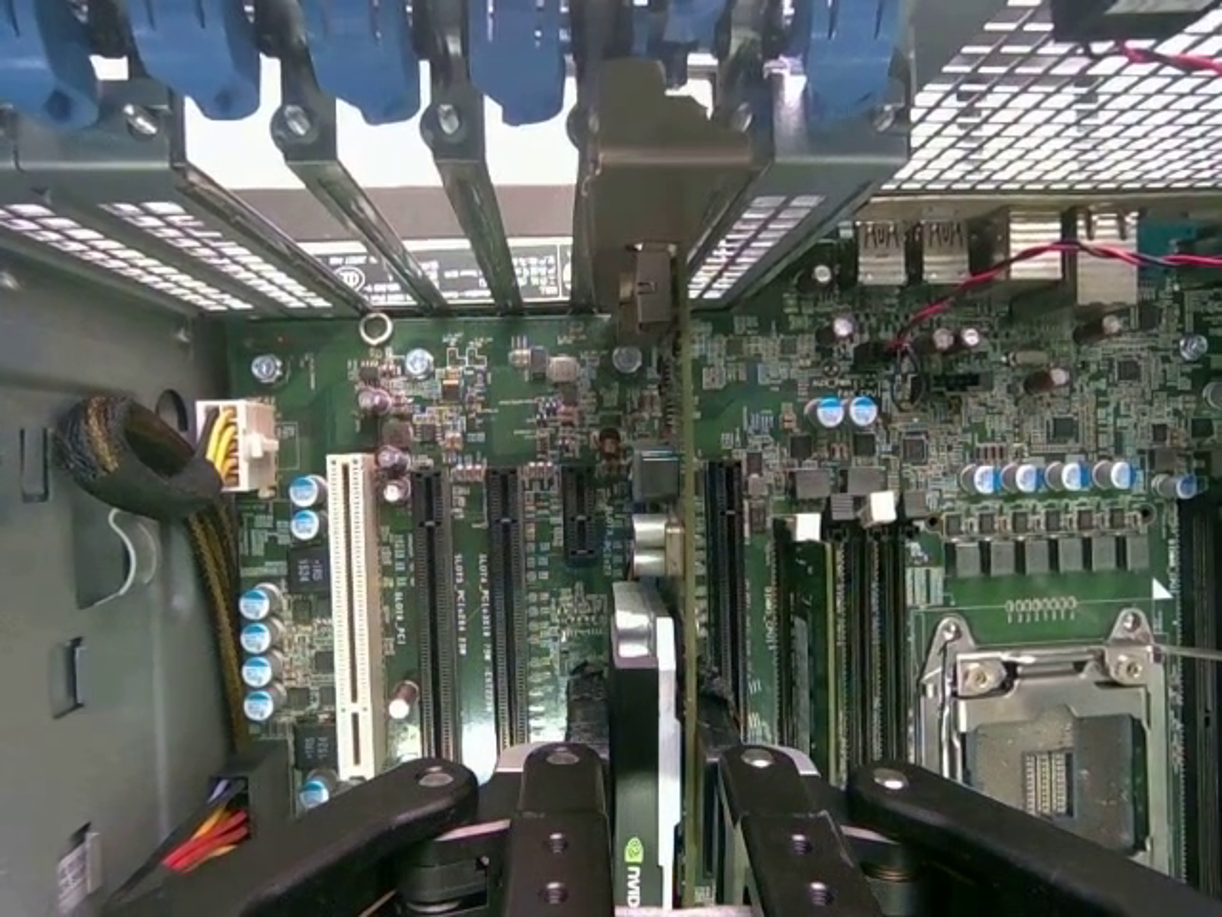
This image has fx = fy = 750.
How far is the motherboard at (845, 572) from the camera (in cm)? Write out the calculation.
Actual size ≈ 27.4 cm
Edges: (243, 572), (1182, 572)
Size in the image = 1182 - 243 = 939 px
Depth = focal length × actual size / size in the image = 750 × 27.4 / 939 = 21.9 cm
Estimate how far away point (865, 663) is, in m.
0.216
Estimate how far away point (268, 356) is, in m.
0.207
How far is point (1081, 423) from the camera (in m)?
0.222
